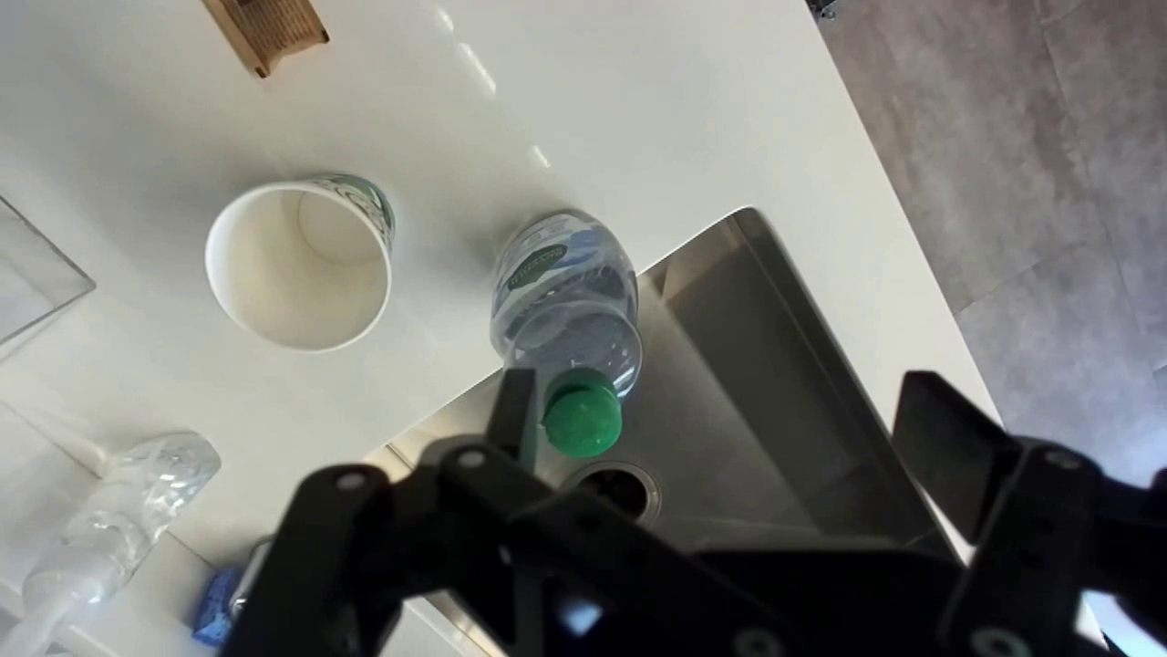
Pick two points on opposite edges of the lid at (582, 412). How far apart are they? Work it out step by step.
Physical size ≈ 3.4 cm
Endpoints: (582, 369), (582, 457)
Apparent size = 457 - 369 = 88 px
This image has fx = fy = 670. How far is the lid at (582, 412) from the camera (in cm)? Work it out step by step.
Distance from the camera = focal length × physical size / apparent size = 670 × 3.4 / 88 = 25.9 cm
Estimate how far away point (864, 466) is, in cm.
77.9
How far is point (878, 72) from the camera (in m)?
1.284
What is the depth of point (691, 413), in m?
0.731
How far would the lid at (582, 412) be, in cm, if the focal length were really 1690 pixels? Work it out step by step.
Distance from the camera = focal length × physical size / apparent size = 1690 × 3.4 / 88 = 65.3 cm
